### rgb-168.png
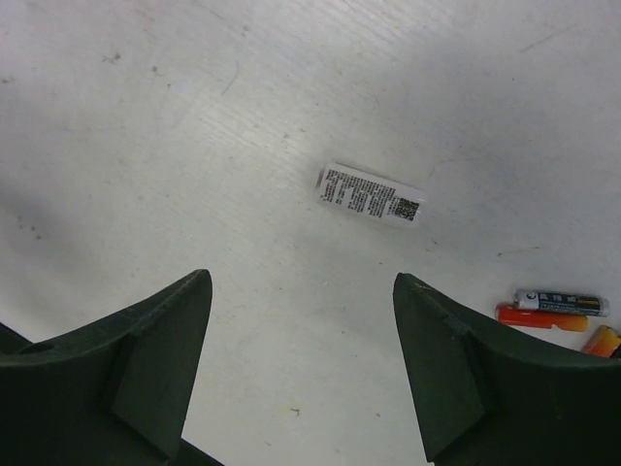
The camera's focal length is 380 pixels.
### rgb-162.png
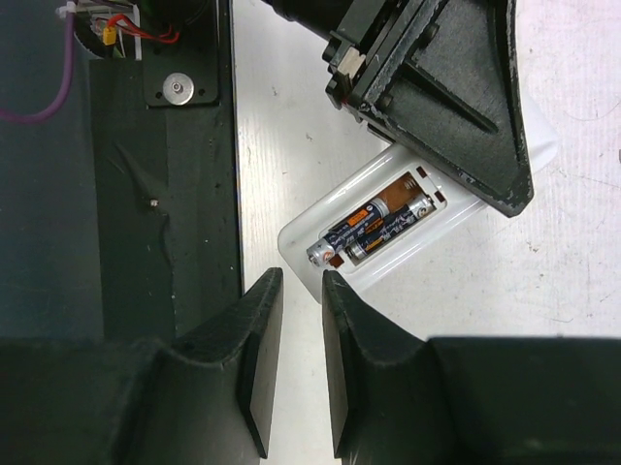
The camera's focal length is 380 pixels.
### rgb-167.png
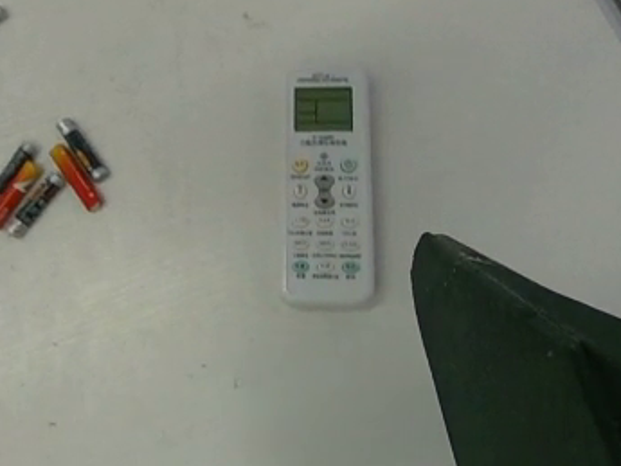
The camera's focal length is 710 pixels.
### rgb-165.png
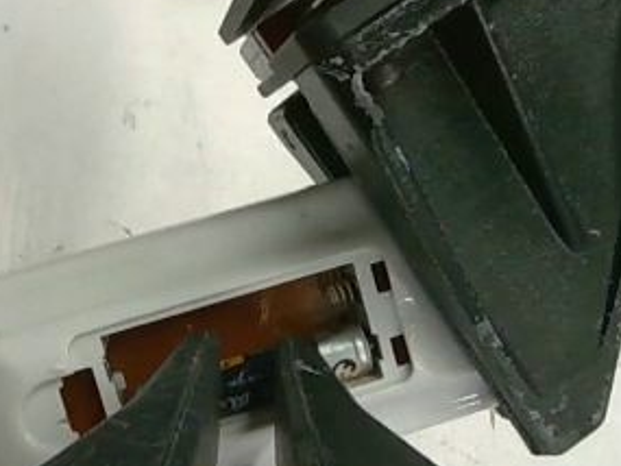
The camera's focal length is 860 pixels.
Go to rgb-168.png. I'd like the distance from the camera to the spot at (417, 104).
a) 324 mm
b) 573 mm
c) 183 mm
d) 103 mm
c
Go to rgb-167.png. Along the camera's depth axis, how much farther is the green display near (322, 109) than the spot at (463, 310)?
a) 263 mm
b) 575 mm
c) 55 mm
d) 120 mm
a
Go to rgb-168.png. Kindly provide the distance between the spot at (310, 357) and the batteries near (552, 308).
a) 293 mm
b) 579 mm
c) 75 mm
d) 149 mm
d
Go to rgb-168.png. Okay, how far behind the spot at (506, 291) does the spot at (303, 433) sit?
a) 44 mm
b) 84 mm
b
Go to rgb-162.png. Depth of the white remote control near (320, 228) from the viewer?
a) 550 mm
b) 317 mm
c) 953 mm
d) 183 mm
d
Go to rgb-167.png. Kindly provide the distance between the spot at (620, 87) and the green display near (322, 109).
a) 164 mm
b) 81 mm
a
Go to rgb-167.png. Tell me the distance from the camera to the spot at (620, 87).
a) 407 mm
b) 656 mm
a
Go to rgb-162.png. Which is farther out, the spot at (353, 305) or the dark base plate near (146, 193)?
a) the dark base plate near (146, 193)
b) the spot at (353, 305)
a
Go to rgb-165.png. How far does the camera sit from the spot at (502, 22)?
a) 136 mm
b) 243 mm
a
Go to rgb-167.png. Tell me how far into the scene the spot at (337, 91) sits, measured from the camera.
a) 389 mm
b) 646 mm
a
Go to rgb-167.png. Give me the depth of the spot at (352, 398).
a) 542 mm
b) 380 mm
b
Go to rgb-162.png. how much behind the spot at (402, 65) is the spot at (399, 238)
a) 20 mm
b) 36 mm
b
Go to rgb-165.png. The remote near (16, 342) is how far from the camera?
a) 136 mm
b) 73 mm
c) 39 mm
a
